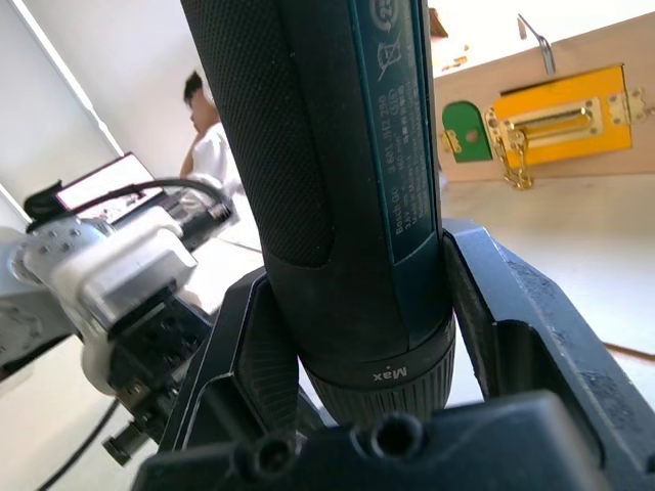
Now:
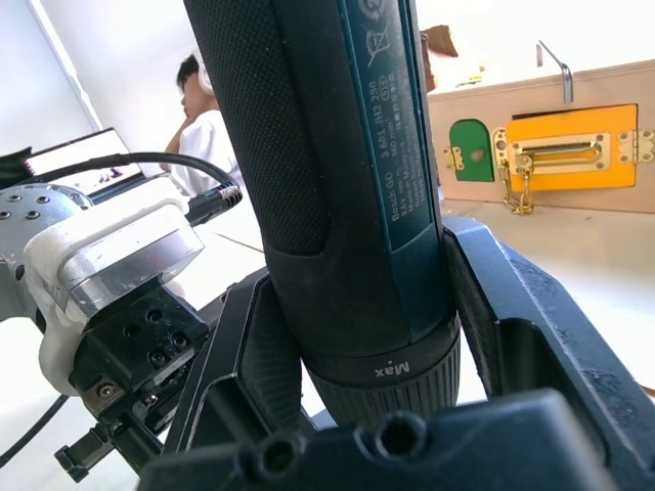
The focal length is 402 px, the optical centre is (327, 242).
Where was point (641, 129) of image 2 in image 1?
[629, 89]
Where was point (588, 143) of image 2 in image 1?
[579, 110]
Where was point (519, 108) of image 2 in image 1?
[506, 85]
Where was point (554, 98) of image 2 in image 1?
[538, 70]
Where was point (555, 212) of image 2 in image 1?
[555, 183]
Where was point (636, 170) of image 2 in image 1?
[630, 131]
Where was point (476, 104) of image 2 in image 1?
[464, 86]
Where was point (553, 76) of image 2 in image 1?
[534, 48]
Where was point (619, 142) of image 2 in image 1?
[609, 105]
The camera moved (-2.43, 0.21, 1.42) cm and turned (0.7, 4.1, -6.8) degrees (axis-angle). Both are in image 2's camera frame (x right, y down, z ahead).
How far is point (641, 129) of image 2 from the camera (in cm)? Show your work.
Match in image 1: (629, 89)
Lens distortion: small
Without the rotation = (629, 89) rotated by (-0.7, -4.1, 6.8) degrees = (600, 135)
Shift in x = 600 - 641 = -41 px
Pixels from centre = 600 - 327 = 273 px
Depth = (focal length · move right - pixels from centre · move ahead) / shift = (402 · (-2.43) - 273 · 1.42) / (-41) = (-976.86 - 387.66) / (-41) = -1364.52 / (-41) = 33.3 cm
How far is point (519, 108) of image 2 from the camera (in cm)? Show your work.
Match in image 1: (506, 85)
Lens distortion: small
Without the rotation = (506, 85) rotated by (-0.7, -4.1, 6.8) degrees = (488, 115)
Shift in x = 488 - 519 = -31 px
Pixels from centre = 488 - 327 = 161 px
Depth = (focal length · move right - pixels from centre · move ahead) / shift = (402 · (-2.43) - 161 · 1.42) / (-31) = (-976.86 - 228.62) / (-31) = -1205.48 / (-31) = 38.9 cm
